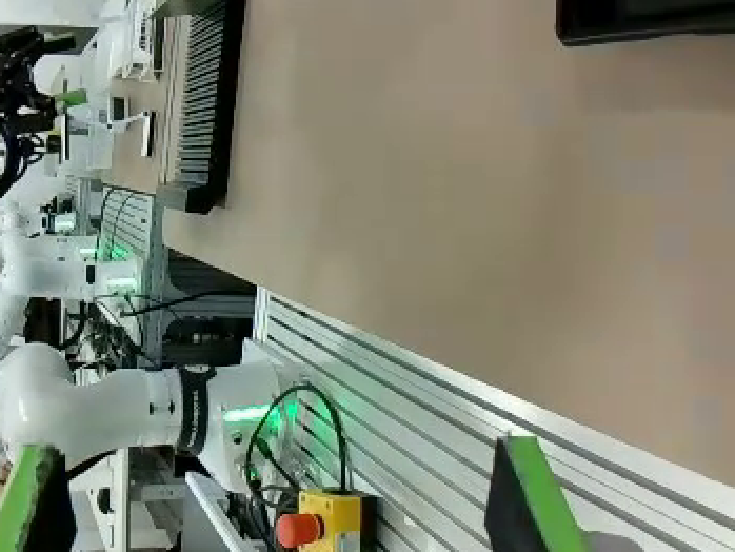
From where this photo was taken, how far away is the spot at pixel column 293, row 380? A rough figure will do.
41 inches
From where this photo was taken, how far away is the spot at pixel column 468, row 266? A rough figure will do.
18 inches
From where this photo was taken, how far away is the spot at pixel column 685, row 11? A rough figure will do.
12 inches
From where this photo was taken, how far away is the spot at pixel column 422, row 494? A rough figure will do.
30 inches
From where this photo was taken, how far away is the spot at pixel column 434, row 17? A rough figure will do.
20 inches
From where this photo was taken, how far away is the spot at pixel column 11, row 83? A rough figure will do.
32 inches
